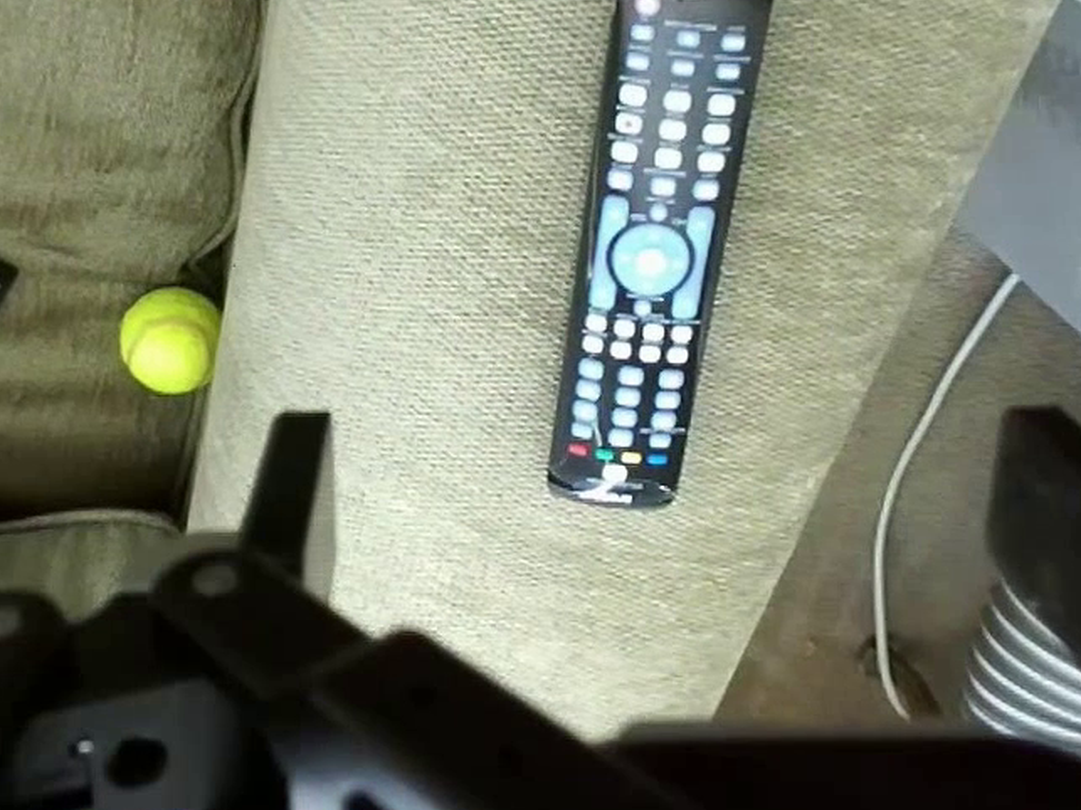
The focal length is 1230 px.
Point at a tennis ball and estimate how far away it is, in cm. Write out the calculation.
Location: (172, 320)
Opposite edges: (169, 288), (169, 394)
Apparent size = 394 - 288 = 106 px
Physical size ≈ 6.5 cm
Distance = focal length * physical size / apparent size = 1230 * 6.5 / 106 = 75.4 cm
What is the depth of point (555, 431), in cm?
46.3
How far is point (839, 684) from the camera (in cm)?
150.7
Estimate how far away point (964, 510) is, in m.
1.40
